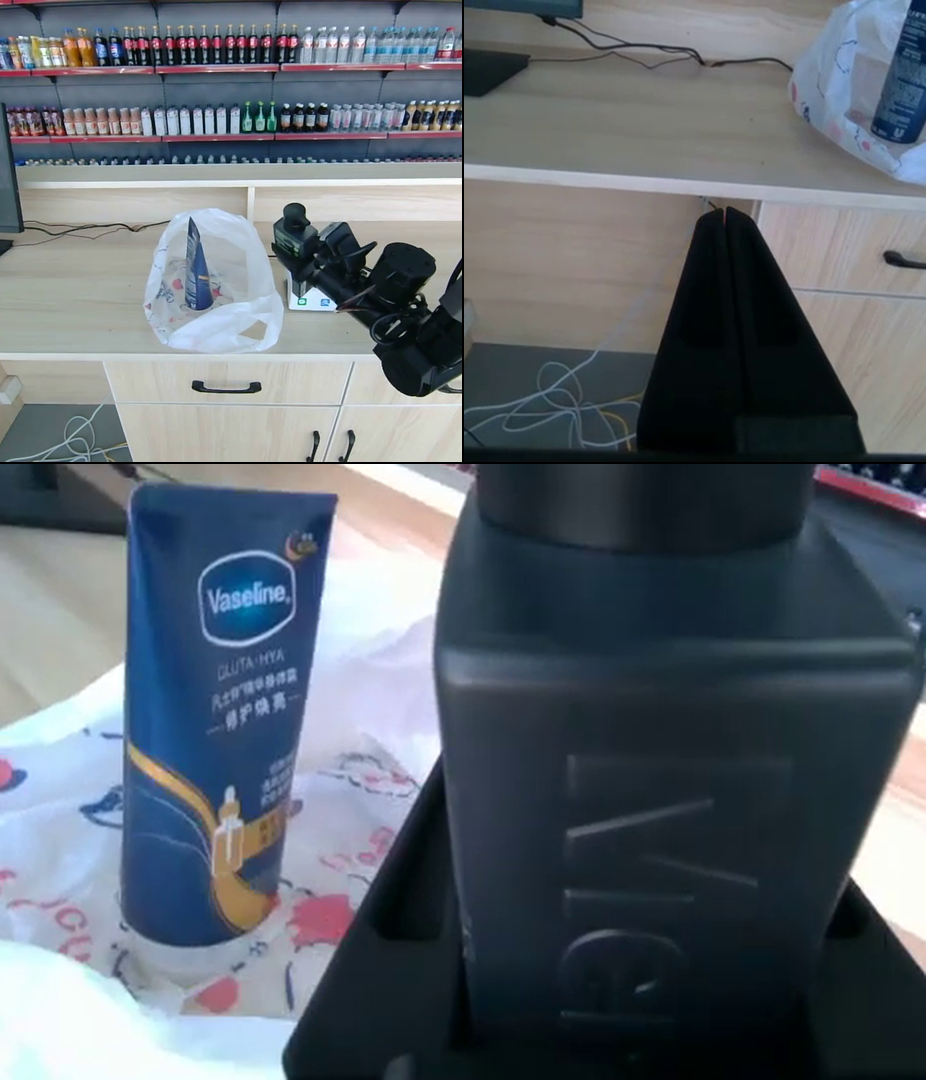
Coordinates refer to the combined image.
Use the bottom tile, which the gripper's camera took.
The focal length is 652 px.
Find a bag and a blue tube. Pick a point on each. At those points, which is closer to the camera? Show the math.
Bag: pixel (16, 829), depth ~ 23.8 cm
Blue tube: pixel (225, 713), depth ~ 21.6 cm
Comparison: 21.6 < 23.8
Answer: blue tube
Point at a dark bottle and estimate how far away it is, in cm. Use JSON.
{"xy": [670, 753], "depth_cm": 5.1}
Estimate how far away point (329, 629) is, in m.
0.338
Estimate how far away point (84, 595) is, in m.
0.489
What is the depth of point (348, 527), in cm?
63.3
